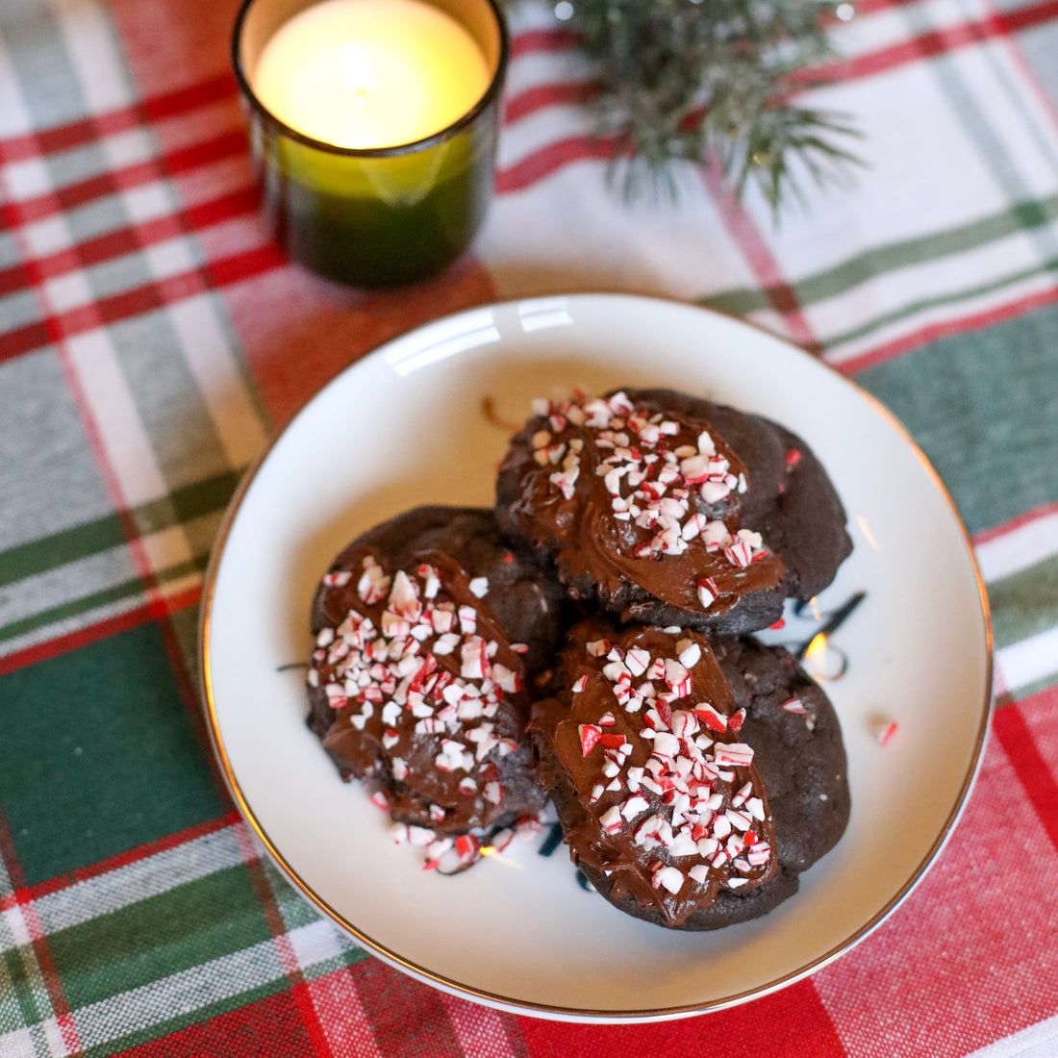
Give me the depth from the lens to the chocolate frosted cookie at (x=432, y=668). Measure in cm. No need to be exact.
It's about 35 cm away.
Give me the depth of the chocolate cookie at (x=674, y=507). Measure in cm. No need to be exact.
It's about 34 cm away.
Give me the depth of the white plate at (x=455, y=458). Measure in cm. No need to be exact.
It's about 39 cm away.
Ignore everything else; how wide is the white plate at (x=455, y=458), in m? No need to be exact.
0.18 m or so.
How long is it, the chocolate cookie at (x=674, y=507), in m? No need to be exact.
0.08 m.
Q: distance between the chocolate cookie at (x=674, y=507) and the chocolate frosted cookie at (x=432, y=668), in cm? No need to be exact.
It comes to 6 cm.
